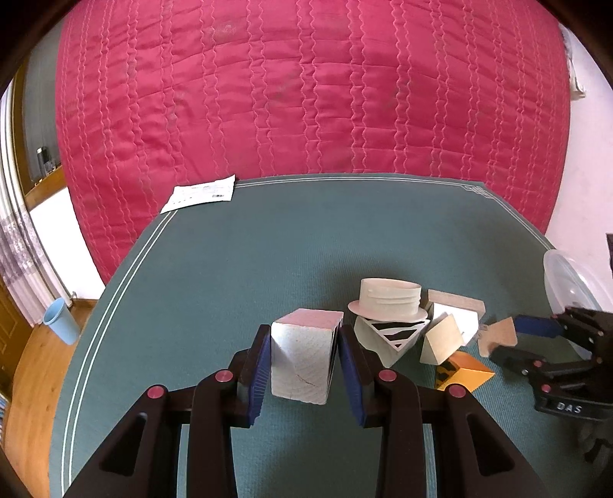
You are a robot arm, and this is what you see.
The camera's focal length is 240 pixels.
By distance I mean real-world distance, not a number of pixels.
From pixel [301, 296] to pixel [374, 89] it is forty-five centimetres.
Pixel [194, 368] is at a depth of sixteen centimetres.
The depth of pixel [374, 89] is thirty-seven centimetres.
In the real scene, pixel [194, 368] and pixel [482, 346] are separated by twenty-five centimetres, point to point.
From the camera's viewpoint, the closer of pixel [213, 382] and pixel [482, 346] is pixel [213, 382].
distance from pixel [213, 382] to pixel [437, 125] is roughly sixty-one centimetres
